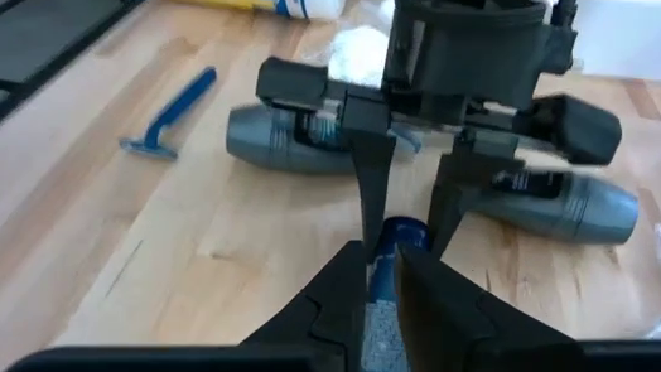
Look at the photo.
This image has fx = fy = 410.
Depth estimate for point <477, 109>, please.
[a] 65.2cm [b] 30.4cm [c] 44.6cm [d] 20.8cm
[d] 20.8cm
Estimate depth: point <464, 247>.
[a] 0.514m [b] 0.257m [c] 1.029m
[b] 0.257m
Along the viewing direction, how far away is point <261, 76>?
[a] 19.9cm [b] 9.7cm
[a] 19.9cm
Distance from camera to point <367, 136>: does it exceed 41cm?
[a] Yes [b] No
[b] No
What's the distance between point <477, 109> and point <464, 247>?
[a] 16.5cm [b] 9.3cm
[b] 9.3cm
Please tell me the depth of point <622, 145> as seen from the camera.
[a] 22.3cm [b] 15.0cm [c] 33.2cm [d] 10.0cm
[c] 33.2cm
